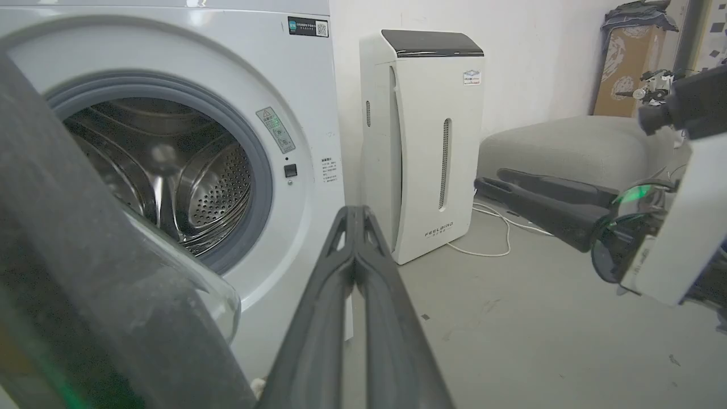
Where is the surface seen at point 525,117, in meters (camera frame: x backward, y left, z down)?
(-1.621, -0.989, -0.473)

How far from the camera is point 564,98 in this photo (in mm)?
1775

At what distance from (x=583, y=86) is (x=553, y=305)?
181.1 centimetres

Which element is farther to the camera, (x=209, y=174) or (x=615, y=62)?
(x=615, y=62)

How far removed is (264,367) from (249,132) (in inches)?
18.69

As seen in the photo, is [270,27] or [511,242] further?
[511,242]

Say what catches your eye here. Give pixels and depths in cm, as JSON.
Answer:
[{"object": "white FEELBIRD appliance", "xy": [423, 153], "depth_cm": 85.6}, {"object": "blank wall", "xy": [540, 57], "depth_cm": 151.9}]

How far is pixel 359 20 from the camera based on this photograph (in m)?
0.982

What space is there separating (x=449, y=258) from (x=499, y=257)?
18.3 cm

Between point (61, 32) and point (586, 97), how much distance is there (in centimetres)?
262.8

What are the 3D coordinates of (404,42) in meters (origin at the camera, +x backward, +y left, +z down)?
(-0.757, -0.124, -0.428)

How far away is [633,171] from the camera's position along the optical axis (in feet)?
3.418

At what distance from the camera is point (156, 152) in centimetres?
69.5

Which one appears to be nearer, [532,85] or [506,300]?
[506,300]

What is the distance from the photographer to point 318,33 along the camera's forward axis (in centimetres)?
43.8

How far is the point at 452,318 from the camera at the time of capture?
777 mm

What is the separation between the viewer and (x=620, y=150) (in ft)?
3.412

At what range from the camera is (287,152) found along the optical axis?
0.486 m
